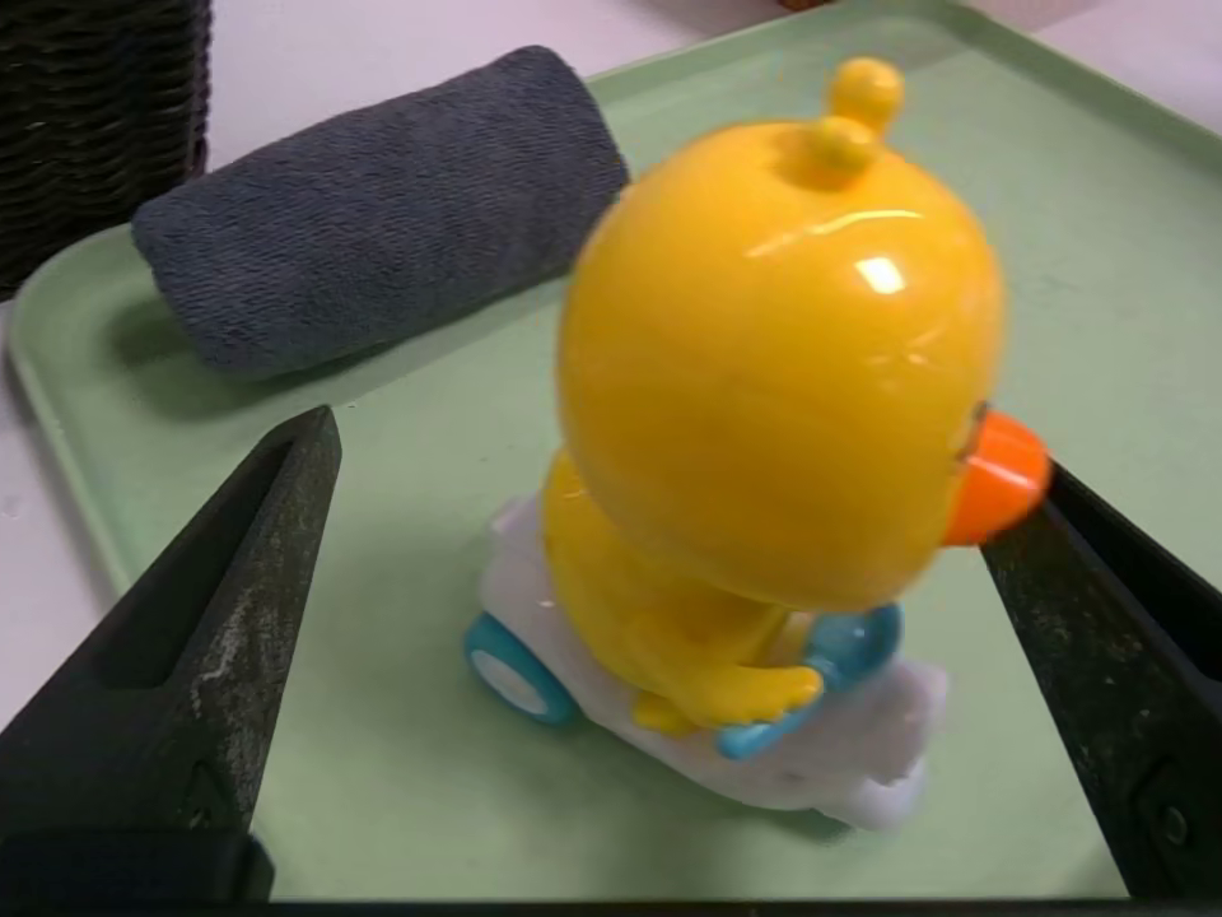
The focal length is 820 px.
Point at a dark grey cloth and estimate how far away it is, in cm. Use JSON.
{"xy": [423, 205], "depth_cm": 19.3}
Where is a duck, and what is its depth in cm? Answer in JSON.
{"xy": [791, 454], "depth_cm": 8.1}
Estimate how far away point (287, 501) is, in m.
0.098
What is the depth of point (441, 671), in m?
0.167
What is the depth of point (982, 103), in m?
0.319
